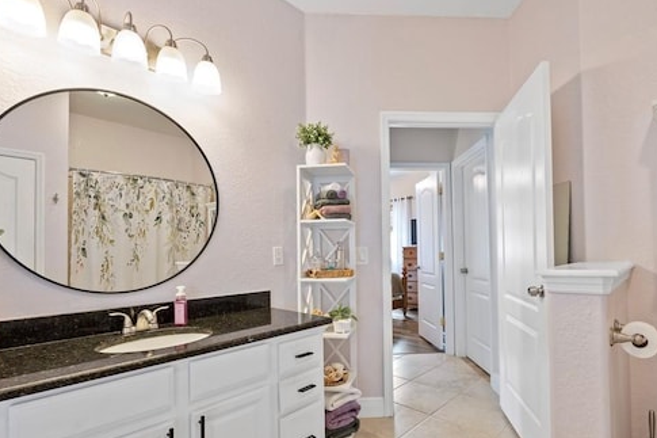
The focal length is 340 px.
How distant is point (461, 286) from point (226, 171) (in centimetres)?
255

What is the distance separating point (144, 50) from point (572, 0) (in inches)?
85.9

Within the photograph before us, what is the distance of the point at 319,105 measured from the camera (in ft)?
7.99

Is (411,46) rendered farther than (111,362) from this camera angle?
Yes

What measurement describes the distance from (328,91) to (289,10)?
0.57 metres

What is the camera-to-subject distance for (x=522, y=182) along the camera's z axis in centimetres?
184

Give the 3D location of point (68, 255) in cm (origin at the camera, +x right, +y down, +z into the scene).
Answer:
(-107, 16, 151)

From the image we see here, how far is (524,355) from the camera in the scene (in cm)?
178

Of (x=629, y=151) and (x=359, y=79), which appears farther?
(x=359, y=79)

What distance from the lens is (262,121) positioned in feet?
7.21

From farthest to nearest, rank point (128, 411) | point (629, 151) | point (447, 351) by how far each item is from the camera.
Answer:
point (447, 351) → point (629, 151) → point (128, 411)

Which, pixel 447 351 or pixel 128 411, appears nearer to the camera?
pixel 128 411

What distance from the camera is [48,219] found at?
148cm

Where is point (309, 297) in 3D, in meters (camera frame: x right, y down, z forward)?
(-0.11, 0.53, 2.23)

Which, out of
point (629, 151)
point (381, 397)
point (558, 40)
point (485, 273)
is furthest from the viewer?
point (485, 273)

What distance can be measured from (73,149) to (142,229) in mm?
417

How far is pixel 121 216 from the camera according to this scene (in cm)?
167

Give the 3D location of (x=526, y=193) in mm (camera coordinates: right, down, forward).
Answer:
(1095, -137, 1780)

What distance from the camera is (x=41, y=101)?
1.51 m

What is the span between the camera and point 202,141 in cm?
195

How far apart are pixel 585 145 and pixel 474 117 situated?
82 cm

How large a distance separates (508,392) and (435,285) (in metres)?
1.83

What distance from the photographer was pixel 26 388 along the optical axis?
96 cm
